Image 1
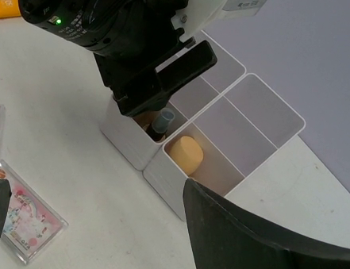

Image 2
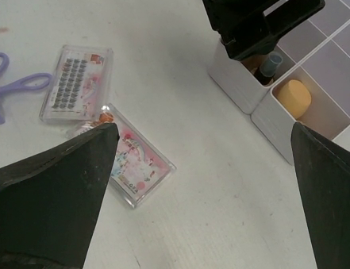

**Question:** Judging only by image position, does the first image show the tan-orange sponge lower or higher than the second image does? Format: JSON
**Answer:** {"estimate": "lower"}

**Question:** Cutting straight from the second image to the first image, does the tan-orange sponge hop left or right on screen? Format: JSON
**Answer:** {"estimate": "left"}

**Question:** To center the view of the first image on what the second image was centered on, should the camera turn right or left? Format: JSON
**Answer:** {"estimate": "left"}

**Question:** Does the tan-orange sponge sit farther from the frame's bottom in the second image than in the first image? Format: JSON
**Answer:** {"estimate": "yes"}

